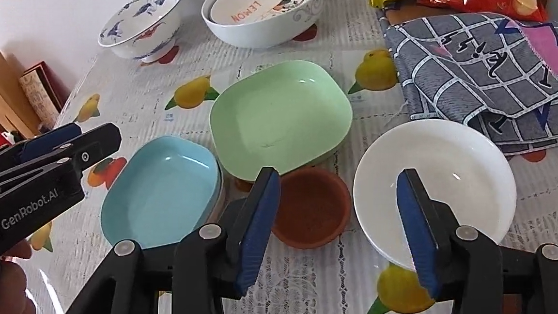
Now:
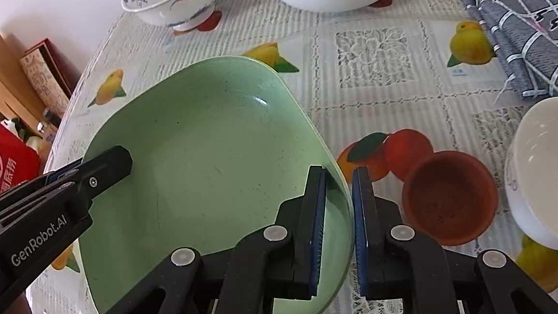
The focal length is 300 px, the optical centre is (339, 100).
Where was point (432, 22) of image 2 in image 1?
[344, 52]
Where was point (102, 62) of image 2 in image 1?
[85, 87]
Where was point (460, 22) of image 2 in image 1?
[370, 50]
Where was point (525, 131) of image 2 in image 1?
[379, 152]
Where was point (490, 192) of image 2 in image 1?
[346, 205]
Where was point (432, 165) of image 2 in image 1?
[296, 181]
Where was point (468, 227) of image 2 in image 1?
[324, 235]
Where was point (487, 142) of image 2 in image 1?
hidden
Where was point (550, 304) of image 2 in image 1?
on the gripper
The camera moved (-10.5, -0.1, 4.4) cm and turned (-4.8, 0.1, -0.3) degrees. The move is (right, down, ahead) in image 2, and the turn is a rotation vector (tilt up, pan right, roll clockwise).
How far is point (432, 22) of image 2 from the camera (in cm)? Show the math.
Match in image 1: (344, 52)
Lens distortion: too large to triangulate
Depth ≈ 33.9 cm
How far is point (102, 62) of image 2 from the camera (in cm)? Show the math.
Match in image 1: (85, 87)
Lens distortion: too large to triangulate
Depth ≈ 38.7 cm
